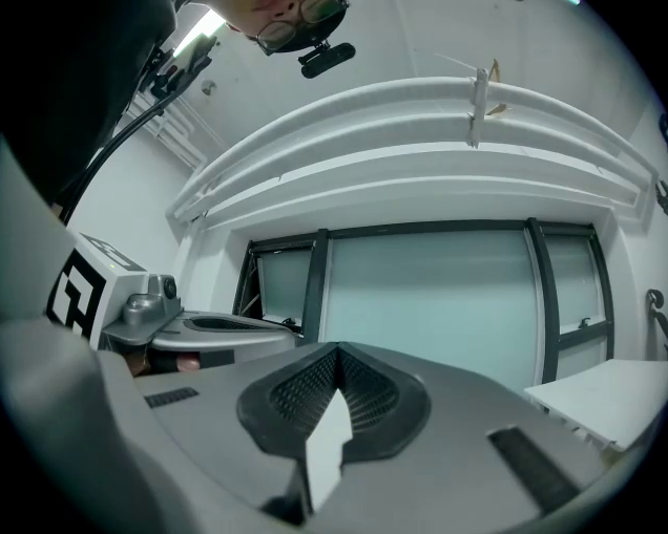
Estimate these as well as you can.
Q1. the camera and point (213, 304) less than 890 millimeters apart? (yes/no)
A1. No.

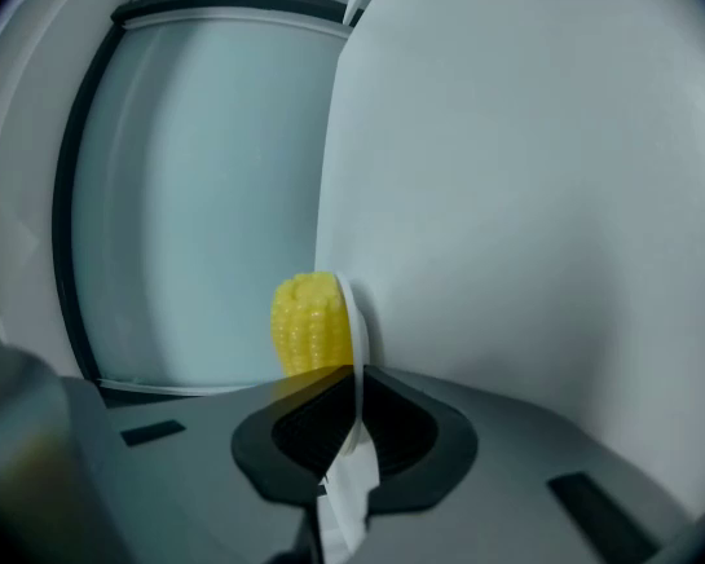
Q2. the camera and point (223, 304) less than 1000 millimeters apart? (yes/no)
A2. Yes.

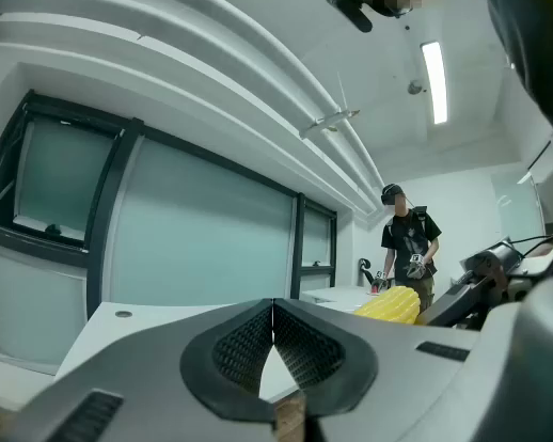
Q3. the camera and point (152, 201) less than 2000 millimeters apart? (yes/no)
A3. Yes.

